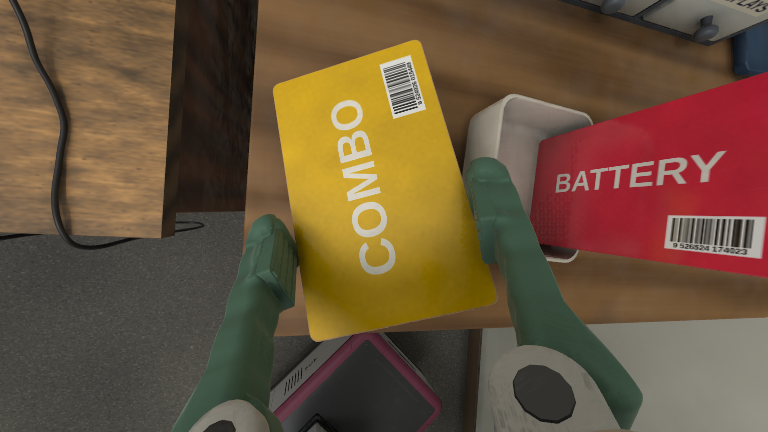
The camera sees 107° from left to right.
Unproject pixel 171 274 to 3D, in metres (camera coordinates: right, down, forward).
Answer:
(-0.673, 0.185, 0.899)

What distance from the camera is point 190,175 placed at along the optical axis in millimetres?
306

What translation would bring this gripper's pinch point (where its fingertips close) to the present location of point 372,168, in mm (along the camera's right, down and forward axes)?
(-2, -23, 6)

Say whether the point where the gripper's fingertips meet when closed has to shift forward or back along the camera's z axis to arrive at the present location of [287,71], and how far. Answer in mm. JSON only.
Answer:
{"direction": "forward", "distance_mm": 62}

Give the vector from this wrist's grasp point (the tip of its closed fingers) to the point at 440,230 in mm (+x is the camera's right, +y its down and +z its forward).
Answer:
(29, 8, -5)

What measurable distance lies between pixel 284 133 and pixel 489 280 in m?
0.13

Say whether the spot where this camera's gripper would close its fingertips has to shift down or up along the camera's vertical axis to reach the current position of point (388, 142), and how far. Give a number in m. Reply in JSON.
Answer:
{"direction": "up", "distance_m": 0.036}

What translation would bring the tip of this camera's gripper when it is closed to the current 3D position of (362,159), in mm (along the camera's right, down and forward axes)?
(-7, -27, 8)

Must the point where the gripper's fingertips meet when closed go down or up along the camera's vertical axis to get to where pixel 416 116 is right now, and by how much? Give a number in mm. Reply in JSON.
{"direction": "up", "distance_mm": 49}

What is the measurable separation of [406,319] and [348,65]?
5.32 inches

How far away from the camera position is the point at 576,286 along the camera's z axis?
0.864 feet

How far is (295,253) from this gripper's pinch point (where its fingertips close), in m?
0.04

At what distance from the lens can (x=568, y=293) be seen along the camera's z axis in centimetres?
26.1

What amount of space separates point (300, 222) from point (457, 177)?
8.0 cm

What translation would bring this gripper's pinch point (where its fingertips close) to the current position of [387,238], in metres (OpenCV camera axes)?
(0.005, 0.012, -0.002)

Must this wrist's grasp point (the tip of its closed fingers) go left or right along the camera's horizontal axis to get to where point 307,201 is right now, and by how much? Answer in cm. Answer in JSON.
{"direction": "left", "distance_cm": 3.5}

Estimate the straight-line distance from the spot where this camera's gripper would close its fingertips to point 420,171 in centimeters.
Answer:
2.9

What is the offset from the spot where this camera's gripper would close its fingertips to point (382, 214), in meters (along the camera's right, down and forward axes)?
(0.003, 0.000, 0.001)

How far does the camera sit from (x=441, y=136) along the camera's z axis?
13.9 centimetres

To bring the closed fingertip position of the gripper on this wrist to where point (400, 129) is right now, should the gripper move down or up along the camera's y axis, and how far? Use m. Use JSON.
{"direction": "up", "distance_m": 0.043}
